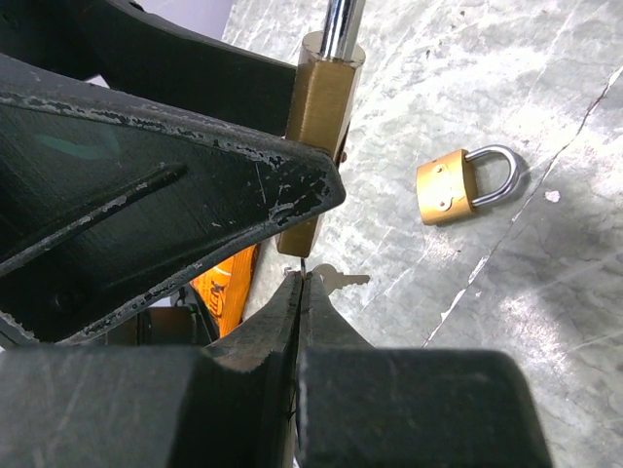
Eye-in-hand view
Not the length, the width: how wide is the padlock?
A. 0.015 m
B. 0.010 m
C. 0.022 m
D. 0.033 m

D

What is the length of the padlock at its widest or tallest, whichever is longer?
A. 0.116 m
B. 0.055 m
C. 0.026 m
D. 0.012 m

B

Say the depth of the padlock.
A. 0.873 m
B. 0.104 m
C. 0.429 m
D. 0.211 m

D

